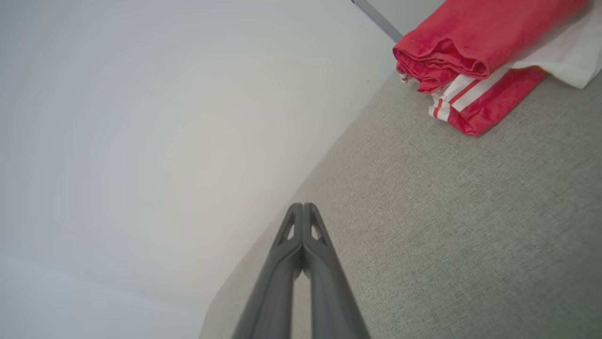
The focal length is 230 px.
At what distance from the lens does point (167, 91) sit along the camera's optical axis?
55.9 cm

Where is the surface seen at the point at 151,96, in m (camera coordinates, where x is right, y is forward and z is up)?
(-0.364, 0.557, 0.221)

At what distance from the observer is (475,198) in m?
0.162

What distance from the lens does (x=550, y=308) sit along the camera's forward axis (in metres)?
0.109

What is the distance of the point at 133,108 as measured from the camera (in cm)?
56.1

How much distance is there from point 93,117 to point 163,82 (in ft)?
0.638

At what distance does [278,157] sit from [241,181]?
138 mm

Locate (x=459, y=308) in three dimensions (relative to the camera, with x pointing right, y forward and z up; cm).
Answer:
(10.0, 14.3, -7.7)

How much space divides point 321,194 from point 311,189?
1.82 inches

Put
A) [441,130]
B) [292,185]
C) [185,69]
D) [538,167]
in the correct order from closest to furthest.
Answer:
1. [538,167]
2. [441,130]
3. [185,69]
4. [292,185]

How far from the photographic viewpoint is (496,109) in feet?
0.576

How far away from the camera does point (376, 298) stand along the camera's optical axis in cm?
19.2

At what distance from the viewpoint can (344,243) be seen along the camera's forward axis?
9.91 inches

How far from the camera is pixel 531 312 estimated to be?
0.115 metres

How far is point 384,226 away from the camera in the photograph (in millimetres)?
217

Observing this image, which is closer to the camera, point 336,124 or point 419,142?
point 419,142

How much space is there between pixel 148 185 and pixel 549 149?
78.3 centimetres

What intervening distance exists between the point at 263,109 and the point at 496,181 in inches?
21.50

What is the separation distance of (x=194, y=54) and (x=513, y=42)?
58.5 centimetres

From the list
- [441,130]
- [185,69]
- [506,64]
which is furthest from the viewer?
[185,69]

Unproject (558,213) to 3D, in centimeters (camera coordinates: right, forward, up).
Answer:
(14.3, 12.1, -1.5)

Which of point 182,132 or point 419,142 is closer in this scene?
point 419,142

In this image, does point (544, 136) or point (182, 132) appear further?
point (182, 132)
